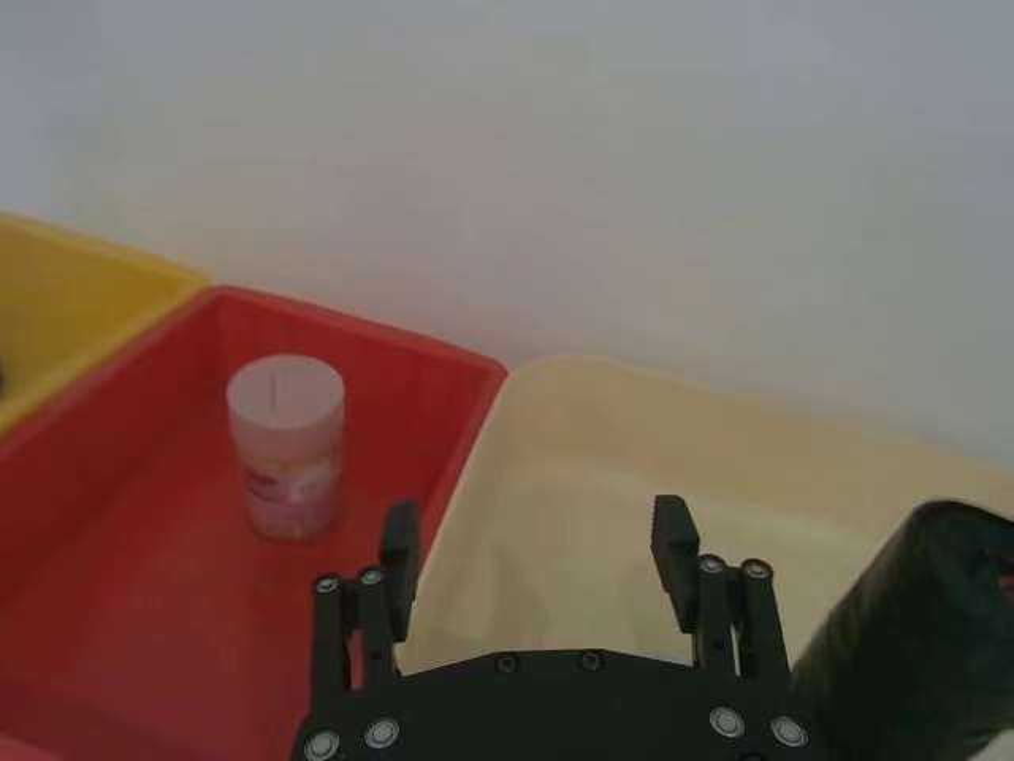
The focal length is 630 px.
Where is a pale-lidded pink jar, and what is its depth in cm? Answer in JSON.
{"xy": [287, 397], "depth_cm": 29.8}
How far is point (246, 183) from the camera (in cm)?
40.8
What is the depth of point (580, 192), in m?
0.36
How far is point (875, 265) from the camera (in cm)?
34.4
